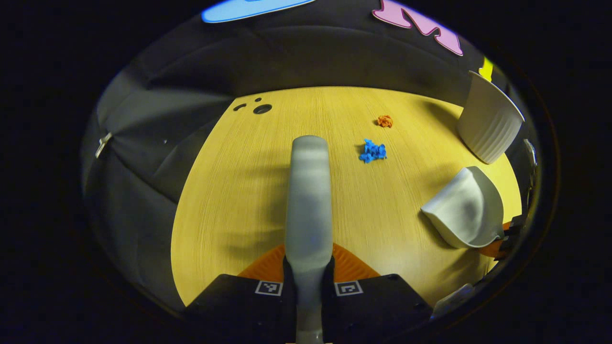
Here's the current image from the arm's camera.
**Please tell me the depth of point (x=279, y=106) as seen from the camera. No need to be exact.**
39 cm

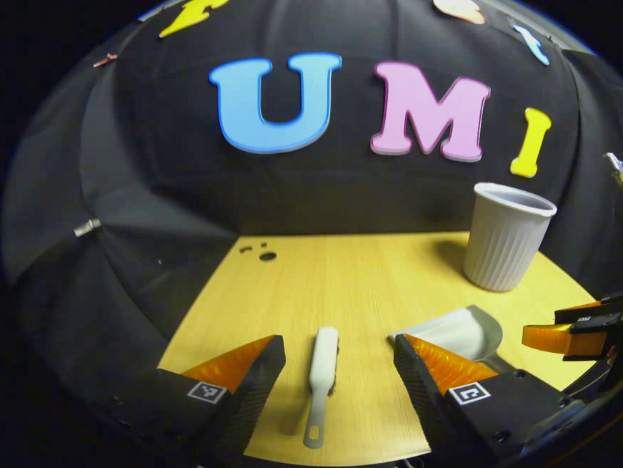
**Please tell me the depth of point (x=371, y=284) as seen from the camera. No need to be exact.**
54 cm

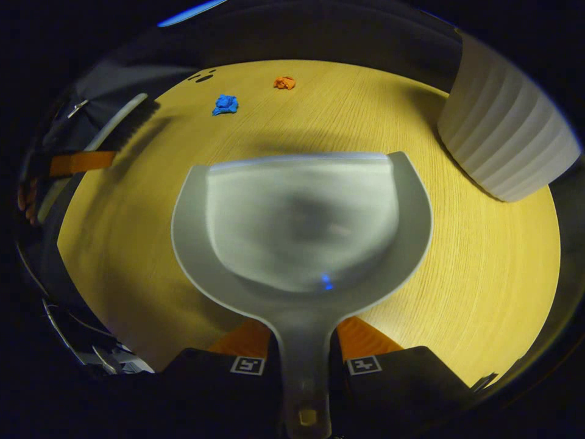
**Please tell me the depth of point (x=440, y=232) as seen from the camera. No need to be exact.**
14 cm

